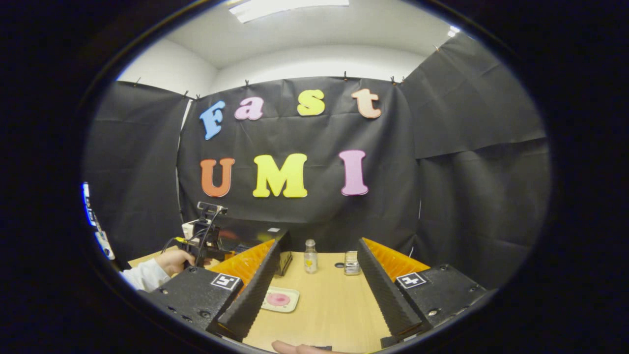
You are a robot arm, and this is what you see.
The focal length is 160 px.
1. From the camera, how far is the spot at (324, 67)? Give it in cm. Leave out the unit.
99.6
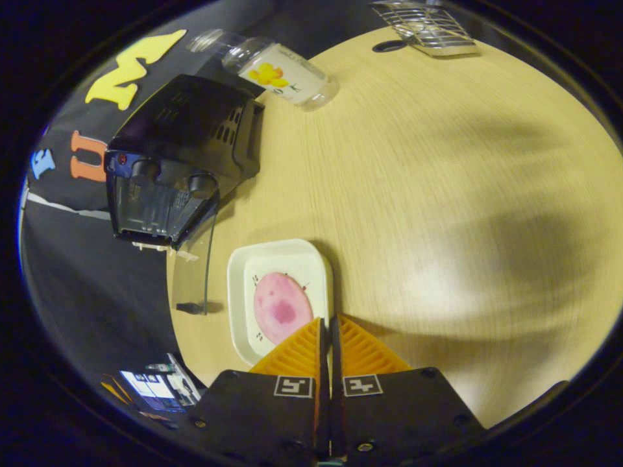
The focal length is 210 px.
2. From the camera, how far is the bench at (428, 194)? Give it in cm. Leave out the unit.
11.4
